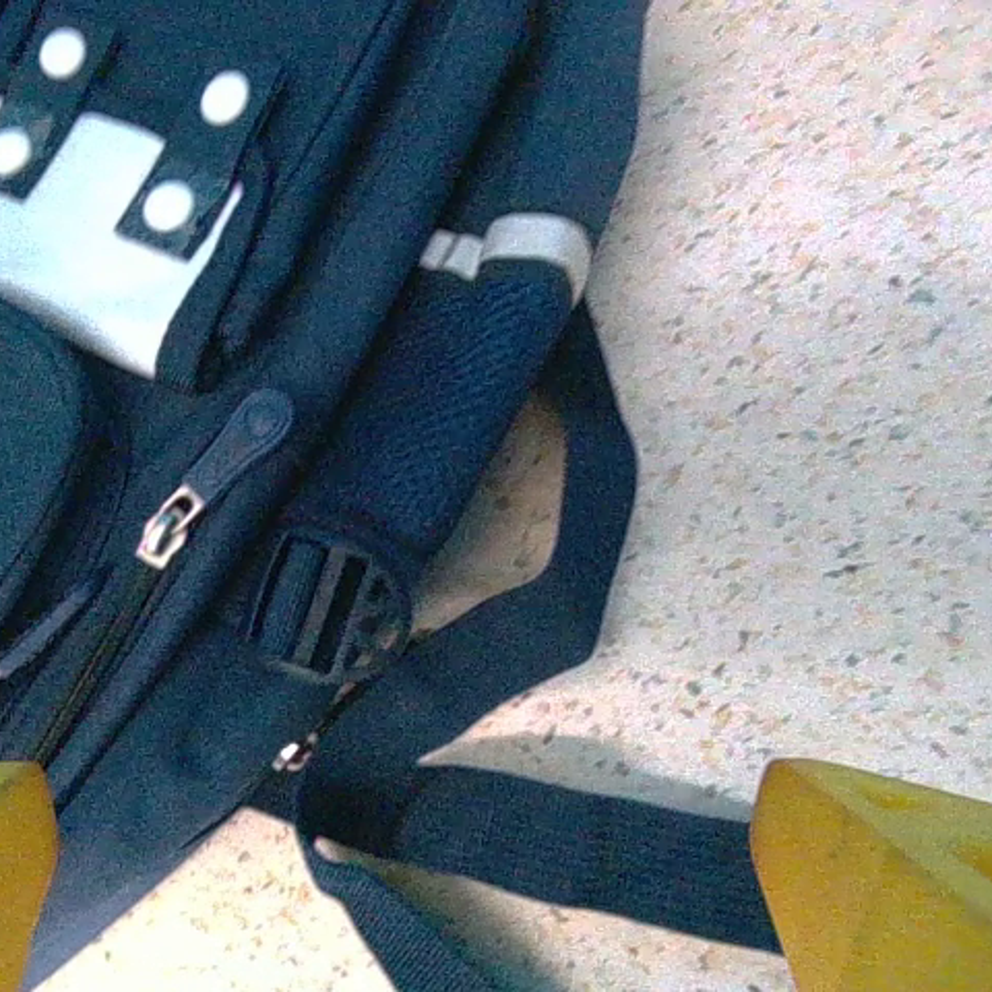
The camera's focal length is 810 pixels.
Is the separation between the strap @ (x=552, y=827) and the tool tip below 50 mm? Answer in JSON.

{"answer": false}

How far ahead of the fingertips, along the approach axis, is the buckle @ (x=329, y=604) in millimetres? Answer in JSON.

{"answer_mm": 81}

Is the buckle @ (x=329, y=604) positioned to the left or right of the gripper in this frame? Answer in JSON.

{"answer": "left"}

